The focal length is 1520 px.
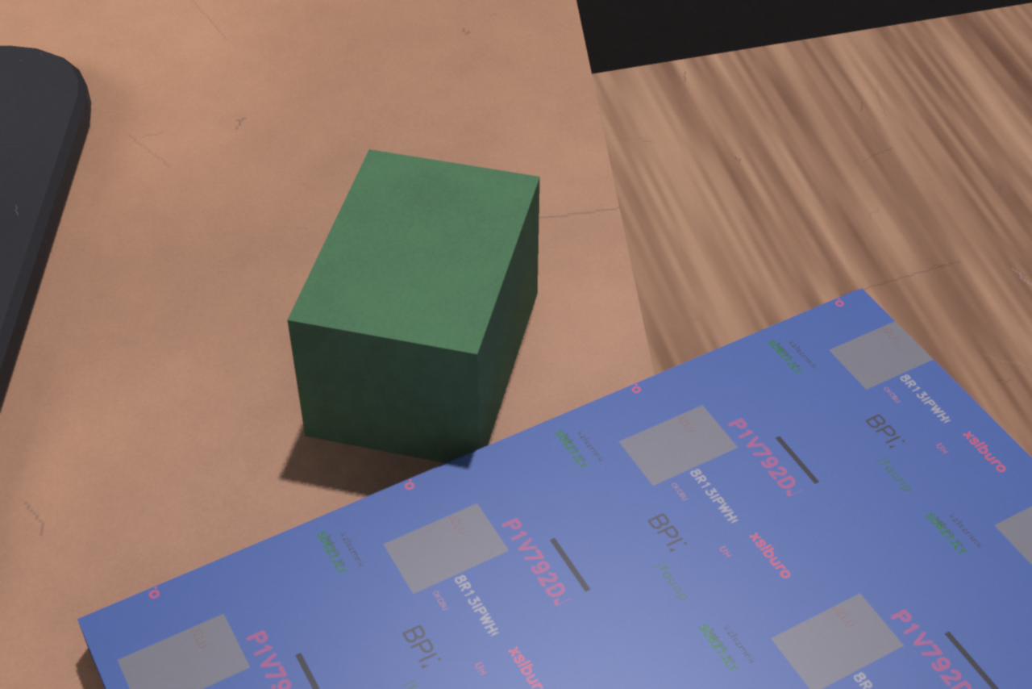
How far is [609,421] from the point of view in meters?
0.338

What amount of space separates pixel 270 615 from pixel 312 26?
0.218 metres

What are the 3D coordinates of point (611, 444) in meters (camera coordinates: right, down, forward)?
(0.021, 0.022, 0.334)

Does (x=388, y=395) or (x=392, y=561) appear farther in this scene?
(x=388, y=395)

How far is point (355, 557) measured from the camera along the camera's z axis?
0.313 metres

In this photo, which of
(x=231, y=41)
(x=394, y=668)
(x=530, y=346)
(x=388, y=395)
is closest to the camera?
(x=394, y=668)

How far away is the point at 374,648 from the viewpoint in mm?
298

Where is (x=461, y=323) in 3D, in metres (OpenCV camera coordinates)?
(-0.012, -0.004, 0.321)

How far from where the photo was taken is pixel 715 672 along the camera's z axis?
295 mm

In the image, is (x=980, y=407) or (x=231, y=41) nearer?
(x=980, y=407)

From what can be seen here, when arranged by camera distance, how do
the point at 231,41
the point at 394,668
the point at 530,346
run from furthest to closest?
the point at 231,41, the point at 530,346, the point at 394,668

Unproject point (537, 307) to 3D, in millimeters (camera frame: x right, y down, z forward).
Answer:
(5, -9, 379)

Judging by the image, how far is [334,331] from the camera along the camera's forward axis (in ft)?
1.053

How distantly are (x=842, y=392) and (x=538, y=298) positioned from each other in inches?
3.18

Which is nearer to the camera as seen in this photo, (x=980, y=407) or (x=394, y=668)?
(x=394, y=668)

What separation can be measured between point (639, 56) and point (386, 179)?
53.1 cm

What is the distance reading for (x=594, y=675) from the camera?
294 millimetres

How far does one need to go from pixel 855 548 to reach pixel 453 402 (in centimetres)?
9.0

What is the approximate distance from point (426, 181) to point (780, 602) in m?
0.125

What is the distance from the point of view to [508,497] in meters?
0.324

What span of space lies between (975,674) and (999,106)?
0.654 ft

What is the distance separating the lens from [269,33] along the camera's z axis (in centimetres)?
45.8

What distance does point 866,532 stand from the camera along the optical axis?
31.8cm
